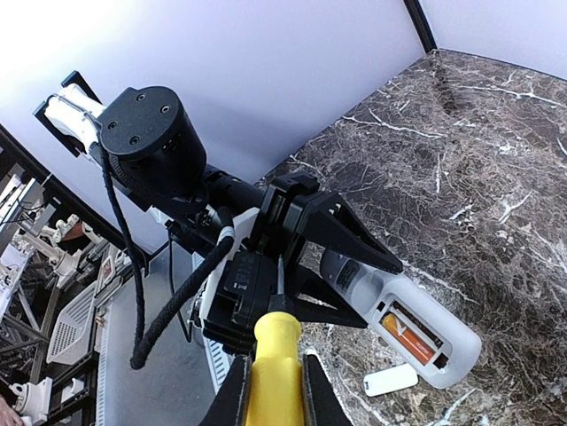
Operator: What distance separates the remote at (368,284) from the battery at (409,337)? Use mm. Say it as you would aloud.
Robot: forty-seven millimetres
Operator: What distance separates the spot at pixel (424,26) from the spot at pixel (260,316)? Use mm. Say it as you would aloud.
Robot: eight hundred eighty-seven millimetres
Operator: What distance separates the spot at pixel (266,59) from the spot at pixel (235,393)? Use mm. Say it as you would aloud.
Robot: six hundred eighty-nine millimetres
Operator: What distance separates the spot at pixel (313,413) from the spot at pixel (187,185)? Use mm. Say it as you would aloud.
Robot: one hundred seventy-seven millimetres
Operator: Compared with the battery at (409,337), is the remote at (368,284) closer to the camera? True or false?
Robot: false
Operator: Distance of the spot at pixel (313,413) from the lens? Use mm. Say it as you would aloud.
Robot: sixty-one millimetres
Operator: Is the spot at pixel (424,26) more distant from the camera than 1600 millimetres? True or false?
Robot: false
